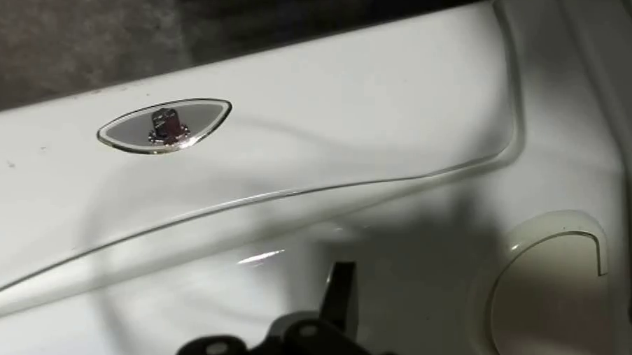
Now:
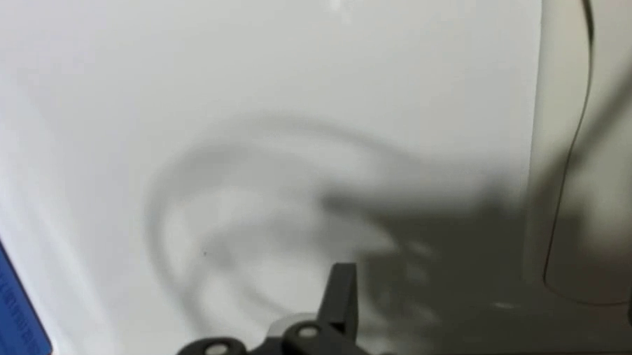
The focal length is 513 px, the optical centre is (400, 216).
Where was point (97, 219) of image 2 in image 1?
out of view
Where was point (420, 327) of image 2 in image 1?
out of view
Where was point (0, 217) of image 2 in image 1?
out of view
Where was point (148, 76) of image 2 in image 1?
out of view
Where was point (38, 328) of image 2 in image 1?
out of view
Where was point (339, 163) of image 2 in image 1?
out of view
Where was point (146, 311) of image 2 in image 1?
out of view
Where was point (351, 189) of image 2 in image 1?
out of view
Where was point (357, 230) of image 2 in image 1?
out of view
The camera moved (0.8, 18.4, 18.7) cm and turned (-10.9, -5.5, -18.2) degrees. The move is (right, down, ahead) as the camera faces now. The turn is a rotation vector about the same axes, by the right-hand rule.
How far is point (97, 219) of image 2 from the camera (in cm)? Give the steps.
Same point in image 1: out of view, so can't triangulate
Estimated depth ≈ 33.0 cm
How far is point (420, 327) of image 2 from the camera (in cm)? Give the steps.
Same point in image 1: out of view, so can't triangulate
Estimated depth ≈ 39.2 cm
